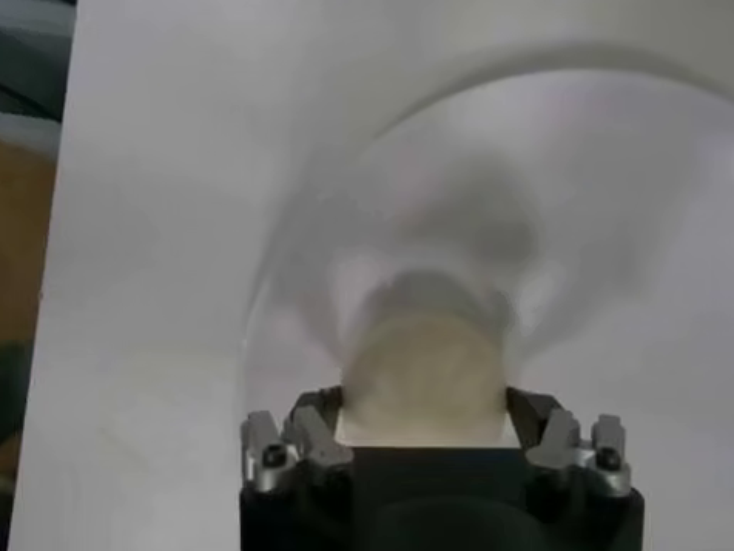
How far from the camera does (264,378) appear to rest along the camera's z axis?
0.25 metres

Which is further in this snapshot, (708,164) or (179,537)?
(179,537)

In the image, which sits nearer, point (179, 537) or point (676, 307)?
point (676, 307)

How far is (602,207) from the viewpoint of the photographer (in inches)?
9.26

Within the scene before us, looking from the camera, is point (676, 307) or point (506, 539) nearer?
point (506, 539)

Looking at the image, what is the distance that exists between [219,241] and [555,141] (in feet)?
0.56

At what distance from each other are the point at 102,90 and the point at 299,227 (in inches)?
5.06

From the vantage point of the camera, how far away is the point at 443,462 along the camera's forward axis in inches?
6.24

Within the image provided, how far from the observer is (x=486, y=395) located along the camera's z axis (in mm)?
223

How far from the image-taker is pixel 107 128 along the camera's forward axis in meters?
0.26

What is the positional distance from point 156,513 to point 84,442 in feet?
0.17

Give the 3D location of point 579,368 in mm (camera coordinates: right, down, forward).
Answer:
(106, 46, 245)

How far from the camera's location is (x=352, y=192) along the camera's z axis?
0.23 metres

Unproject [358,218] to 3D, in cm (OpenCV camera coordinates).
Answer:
(-0.4, -2.6, 23.5)

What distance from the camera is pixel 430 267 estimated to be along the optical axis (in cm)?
24.5

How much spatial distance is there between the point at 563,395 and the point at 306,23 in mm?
226

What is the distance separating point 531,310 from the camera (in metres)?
0.24

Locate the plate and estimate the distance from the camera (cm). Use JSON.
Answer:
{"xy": [673, 303], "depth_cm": 23.9}
